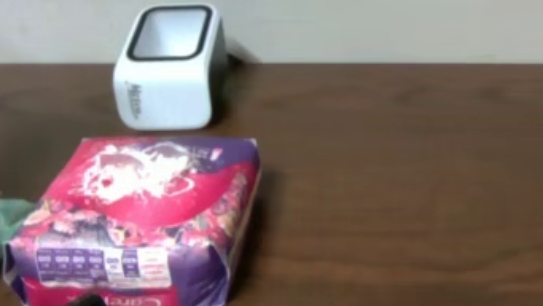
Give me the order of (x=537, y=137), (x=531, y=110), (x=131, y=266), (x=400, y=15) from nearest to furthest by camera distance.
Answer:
(x=131, y=266) → (x=537, y=137) → (x=531, y=110) → (x=400, y=15)

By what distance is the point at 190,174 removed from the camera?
1.069ft

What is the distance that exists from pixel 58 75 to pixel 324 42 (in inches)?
12.46

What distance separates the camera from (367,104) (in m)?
0.51

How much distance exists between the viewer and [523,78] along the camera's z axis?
515mm

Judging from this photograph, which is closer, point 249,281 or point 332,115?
point 249,281

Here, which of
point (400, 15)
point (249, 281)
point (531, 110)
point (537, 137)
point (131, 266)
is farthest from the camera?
point (400, 15)

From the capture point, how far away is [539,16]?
20.31 inches

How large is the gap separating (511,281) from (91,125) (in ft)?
1.35

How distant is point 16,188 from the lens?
17.94 inches

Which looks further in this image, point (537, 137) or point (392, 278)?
point (537, 137)

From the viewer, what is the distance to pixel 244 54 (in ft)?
2.04

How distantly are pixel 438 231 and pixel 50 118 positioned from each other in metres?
0.41

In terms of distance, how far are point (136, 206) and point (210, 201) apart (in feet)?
0.14

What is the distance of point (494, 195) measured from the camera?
36.3 cm

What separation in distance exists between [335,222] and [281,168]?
84 millimetres

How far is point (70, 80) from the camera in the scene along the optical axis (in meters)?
0.64

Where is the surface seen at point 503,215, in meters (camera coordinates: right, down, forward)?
(0.164, 0.045, 0.343)

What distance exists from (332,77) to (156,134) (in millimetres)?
194

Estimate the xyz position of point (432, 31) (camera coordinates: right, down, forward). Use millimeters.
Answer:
(179, -136, 554)

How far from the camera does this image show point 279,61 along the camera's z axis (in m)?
0.62

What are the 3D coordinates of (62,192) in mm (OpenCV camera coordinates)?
(-122, 23, 335)

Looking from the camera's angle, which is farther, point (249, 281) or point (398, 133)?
point (398, 133)
